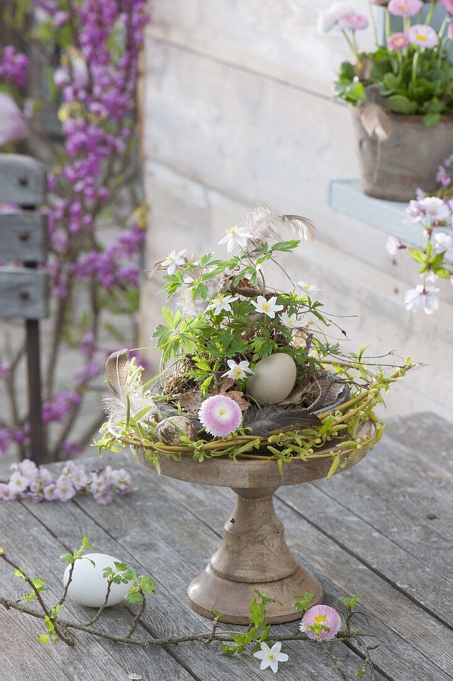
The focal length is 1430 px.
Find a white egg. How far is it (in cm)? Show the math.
Location: (94, 581)
Opposite edges: (67, 566), (123, 598)
Span in the image = sqrt((123 - 67)**2 + (598 - 566)**2) = 64 px
Physical span ~ 5.7 cm
Depth = focal length * physical span / span in the image = 1430 * 5.7 / 64 = 127.4 cm
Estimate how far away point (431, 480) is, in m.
1.54
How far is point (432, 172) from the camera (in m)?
1.64
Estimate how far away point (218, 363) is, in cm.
119.5
